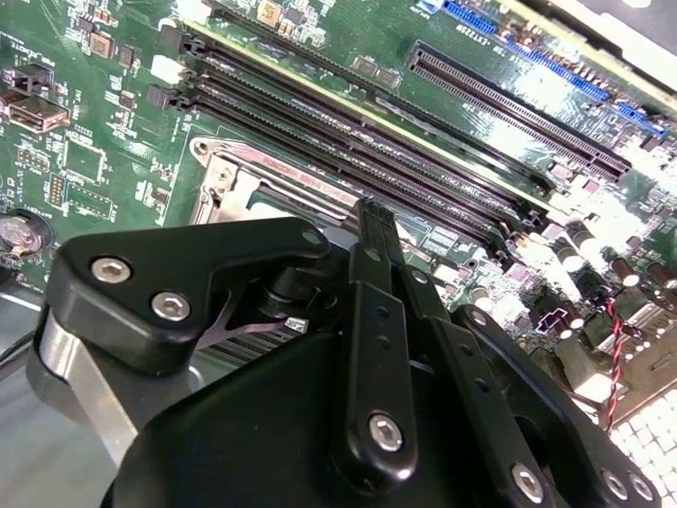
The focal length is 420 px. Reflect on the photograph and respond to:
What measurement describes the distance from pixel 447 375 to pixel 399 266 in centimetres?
4.6

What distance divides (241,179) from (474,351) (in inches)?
4.48

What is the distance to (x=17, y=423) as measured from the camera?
0.174 meters

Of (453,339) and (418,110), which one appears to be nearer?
(453,339)

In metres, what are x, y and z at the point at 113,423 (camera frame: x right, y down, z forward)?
(-0.036, 0.028, 0.067)

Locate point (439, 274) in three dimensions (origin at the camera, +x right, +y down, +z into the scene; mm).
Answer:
(45, 10, 184)

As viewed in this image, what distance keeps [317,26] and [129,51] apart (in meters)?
0.070

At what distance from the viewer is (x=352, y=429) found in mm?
61

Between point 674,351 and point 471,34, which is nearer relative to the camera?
point 471,34

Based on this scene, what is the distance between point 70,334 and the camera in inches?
2.80

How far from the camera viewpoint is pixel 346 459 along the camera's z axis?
60 mm

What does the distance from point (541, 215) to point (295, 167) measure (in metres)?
0.097

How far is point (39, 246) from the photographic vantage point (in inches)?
7.76

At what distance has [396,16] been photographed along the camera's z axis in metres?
0.139

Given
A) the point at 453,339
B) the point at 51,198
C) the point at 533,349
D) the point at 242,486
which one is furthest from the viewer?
the point at 533,349

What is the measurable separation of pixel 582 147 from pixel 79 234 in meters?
0.217

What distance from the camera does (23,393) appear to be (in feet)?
0.604

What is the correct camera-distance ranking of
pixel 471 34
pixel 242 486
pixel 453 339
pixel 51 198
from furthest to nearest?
pixel 51 198, pixel 471 34, pixel 453 339, pixel 242 486

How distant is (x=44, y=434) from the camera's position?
176mm

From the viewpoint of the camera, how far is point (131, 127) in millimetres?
167

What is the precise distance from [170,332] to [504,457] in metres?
0.058

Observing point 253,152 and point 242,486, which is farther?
point 253,152

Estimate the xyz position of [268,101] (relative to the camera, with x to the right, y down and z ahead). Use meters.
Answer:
(-0.026, -0.056, 0.155)
